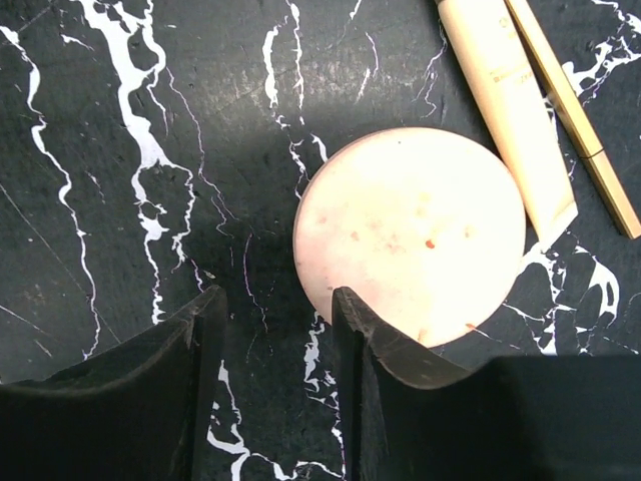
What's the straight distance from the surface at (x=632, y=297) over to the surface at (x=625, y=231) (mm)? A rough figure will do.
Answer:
33 millimetres
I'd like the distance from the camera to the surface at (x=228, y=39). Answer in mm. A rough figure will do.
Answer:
156 millimetres
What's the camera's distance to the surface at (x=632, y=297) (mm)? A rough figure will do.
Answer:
192 millimetres
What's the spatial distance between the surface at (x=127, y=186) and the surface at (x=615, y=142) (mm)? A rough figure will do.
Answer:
192 millimetres
